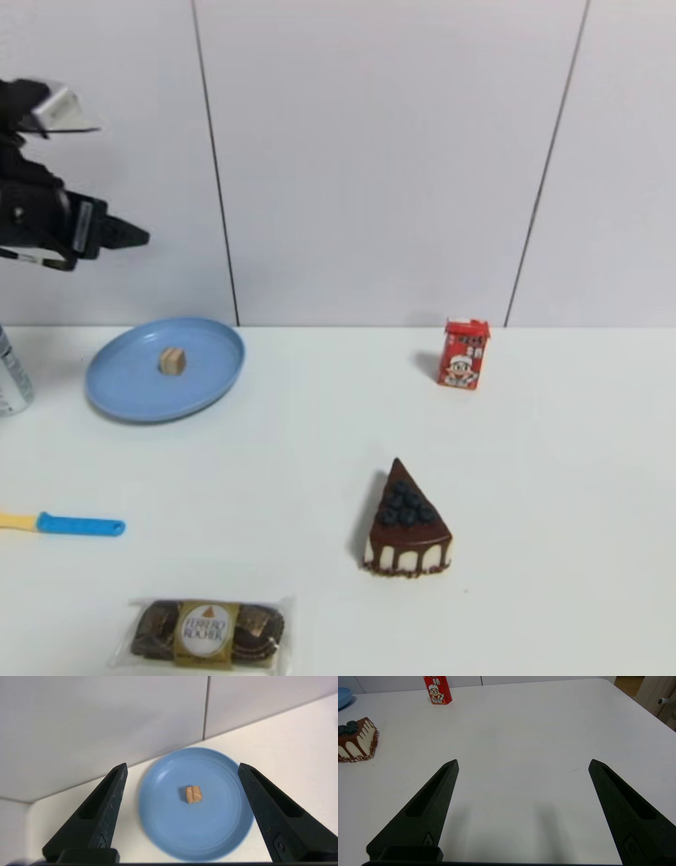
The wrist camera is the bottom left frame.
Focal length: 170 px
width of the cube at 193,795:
0.03 m
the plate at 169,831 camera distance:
0.31 m
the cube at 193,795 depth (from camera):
0.31 m
